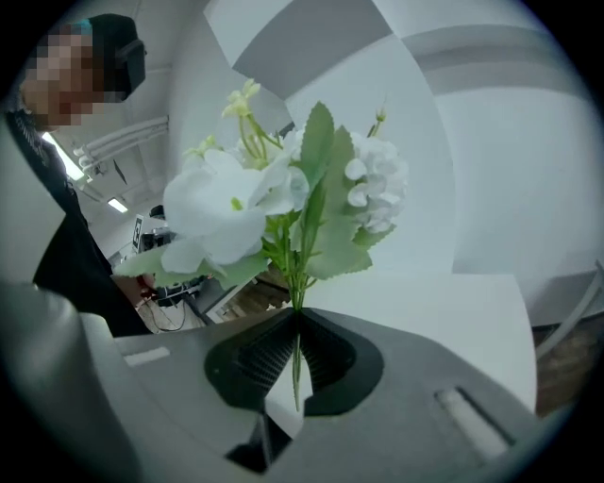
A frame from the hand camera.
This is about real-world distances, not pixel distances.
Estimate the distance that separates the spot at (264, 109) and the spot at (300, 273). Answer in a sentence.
Going straight from the spot at (264, 109) to the spot at (300, 273) covers 747 millimetres.
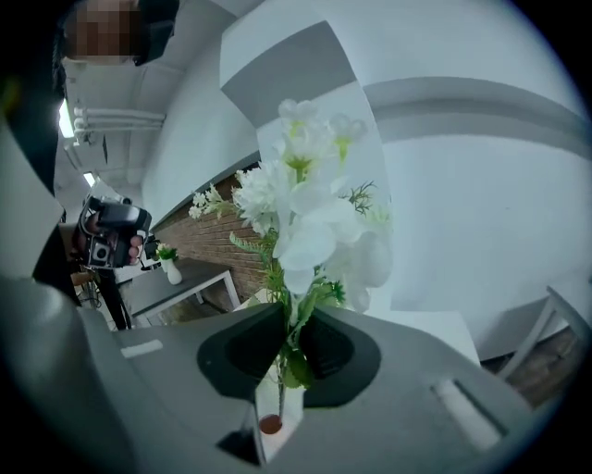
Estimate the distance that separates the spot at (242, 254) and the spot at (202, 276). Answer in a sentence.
Going straight from the spot at (242, 254) to the spot at (202, 276) covers 430 millimetres.
